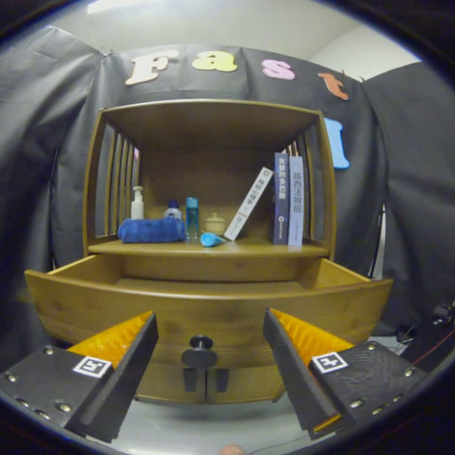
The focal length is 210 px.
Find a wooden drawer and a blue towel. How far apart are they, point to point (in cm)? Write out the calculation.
Wooden drawer: pixel (67, 291), depth ≈ 18.3 cm
Blue towel: pixel (140, 231), depth ≈ 47.7 cm
Offset across the image ≈ 8.4 cm
Depth offset = 47.7 - 18.3 = 29.4 cm
Straight-line distance = √(offset across the image² + depth offset²) = √(8.4² + 29.4²) = 30.6 cm
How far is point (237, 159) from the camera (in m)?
0.723
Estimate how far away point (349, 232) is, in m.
0.825
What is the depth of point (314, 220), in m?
0.496
